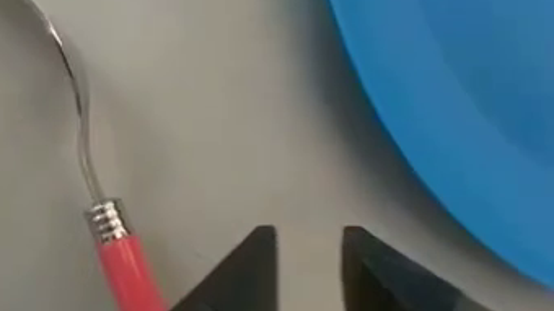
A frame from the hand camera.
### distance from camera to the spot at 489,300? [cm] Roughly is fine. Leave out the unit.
15

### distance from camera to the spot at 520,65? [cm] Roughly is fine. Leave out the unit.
16

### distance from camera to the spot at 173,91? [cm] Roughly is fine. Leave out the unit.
13

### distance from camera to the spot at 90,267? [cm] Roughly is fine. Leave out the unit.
12

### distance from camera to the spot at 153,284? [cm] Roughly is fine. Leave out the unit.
13

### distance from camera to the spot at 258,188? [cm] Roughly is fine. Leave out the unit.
14

